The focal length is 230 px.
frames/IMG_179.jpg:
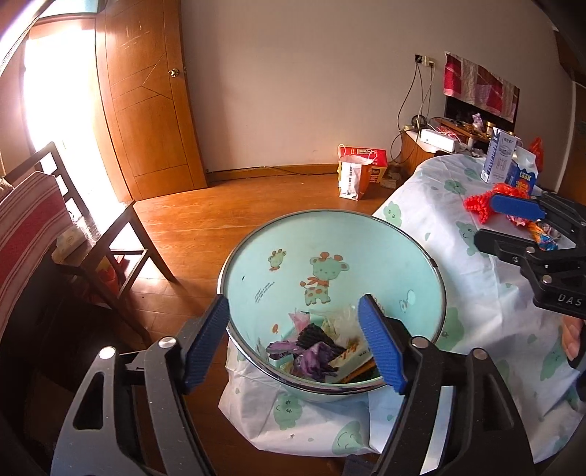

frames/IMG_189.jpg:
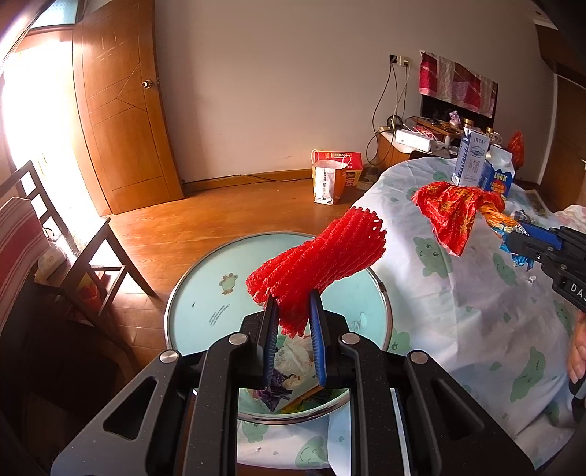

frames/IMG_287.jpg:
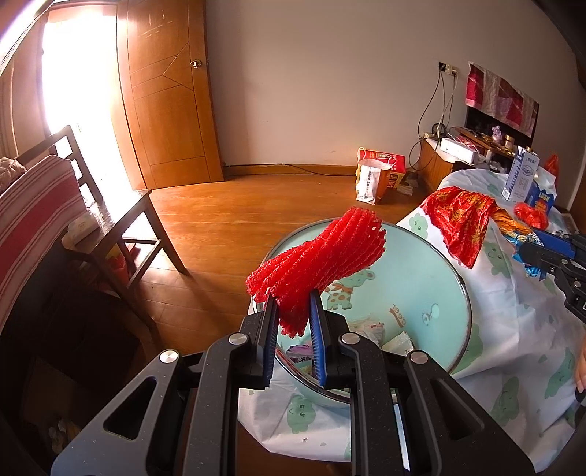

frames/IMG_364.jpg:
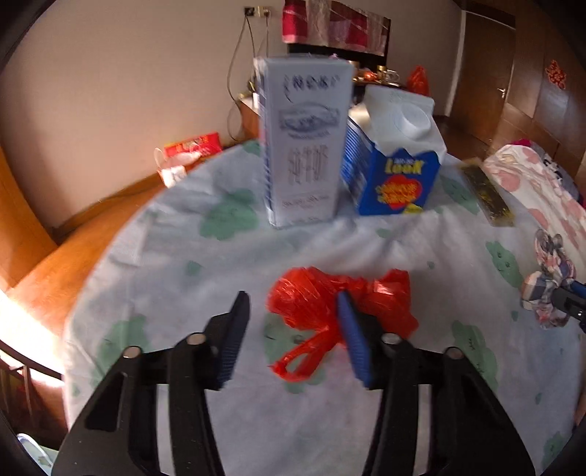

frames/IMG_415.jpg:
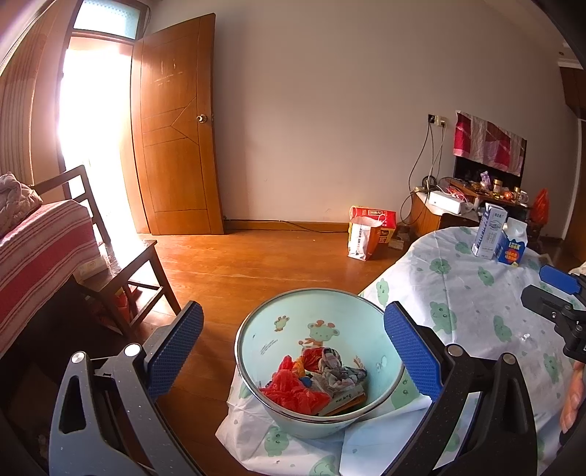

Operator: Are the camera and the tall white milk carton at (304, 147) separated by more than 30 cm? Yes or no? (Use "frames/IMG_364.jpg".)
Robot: No
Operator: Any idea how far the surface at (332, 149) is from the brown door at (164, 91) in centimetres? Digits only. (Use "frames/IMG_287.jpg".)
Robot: 136.7
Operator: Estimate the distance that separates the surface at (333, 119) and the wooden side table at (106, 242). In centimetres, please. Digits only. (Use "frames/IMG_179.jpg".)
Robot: 158.5
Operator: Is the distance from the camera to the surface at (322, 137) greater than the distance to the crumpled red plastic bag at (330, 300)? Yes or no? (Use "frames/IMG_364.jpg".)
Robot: Yes
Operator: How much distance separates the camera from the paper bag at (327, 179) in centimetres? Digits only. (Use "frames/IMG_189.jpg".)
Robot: 135.8
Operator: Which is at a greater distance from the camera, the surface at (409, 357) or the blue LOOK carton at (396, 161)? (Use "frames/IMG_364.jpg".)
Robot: blue LOOK carton at (396, 161)
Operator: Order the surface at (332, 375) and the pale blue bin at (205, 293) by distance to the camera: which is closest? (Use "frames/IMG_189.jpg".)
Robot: surface at (332, 375)
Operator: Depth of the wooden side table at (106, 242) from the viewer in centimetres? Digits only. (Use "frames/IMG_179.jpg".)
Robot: 59.2
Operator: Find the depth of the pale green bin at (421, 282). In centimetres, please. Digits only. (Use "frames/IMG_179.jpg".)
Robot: 22.1
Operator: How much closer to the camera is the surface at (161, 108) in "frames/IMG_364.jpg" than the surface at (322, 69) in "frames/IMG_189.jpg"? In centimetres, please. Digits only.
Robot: 23.5
